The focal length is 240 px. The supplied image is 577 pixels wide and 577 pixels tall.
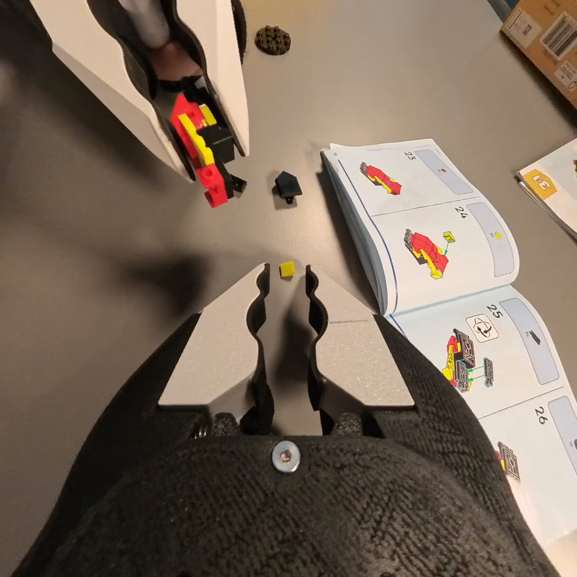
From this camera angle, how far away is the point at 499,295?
166mm

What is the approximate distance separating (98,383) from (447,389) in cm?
15.6

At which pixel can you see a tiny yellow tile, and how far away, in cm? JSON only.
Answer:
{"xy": [286, 269], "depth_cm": 15.3}

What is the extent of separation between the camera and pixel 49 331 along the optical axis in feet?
0.427

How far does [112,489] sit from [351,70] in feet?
1.022

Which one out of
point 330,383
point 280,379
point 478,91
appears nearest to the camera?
point 330,383

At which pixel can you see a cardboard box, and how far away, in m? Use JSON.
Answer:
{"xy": [546, 40], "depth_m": 0.241}

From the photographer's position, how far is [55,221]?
0.148m

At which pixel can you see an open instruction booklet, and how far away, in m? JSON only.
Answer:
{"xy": [437, 249], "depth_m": 0.151}

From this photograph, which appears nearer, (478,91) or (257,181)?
(257,181)

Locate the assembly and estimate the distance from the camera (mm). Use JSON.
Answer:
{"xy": [199, 156], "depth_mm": 96}

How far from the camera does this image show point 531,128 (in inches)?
9.02

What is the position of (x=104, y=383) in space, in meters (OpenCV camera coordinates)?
(-0.096, 0.050, 0.126)

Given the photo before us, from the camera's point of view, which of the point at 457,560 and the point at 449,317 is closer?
the point at 457,560

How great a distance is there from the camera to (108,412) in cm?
6.2

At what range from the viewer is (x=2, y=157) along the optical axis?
15.6 centimetres

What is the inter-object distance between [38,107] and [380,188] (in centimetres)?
24.7

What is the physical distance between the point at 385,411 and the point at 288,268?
104mm

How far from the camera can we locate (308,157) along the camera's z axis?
0.187m

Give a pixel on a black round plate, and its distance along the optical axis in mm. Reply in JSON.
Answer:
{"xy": [272, 40], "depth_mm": 218}

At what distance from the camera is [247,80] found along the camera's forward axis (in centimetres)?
20.3

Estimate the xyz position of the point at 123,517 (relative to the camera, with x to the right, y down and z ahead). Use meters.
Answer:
(-0.029, 0.040, 0.042)
